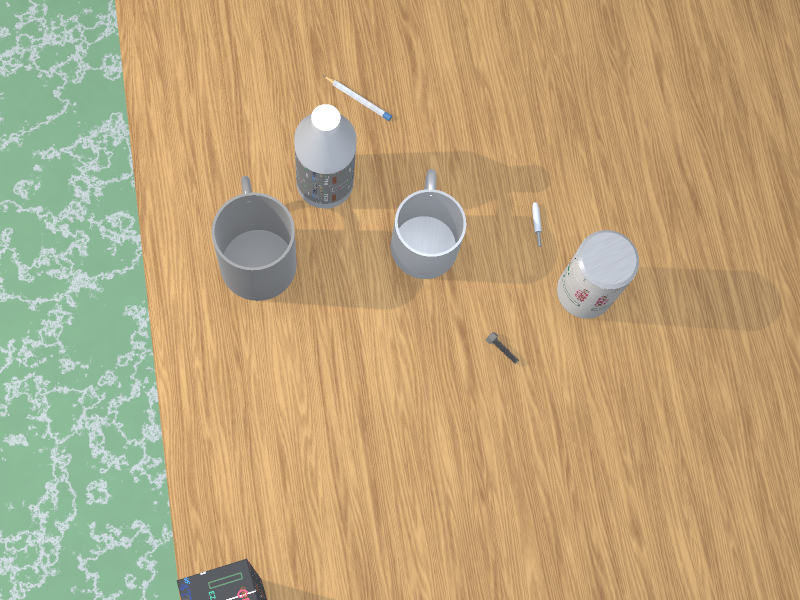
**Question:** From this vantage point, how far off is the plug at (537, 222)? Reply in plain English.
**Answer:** The range from the camera to the plug at (537, 222) is 1.38 m.

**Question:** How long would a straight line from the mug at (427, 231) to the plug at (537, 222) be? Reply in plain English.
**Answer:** The Euclidean distance from the mug at (427, 231) to the plug at (537, 222) measures 0.13 m.

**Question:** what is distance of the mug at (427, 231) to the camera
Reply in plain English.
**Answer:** The camera sees the mug at (427, 231) at a depth of 1.38 m.

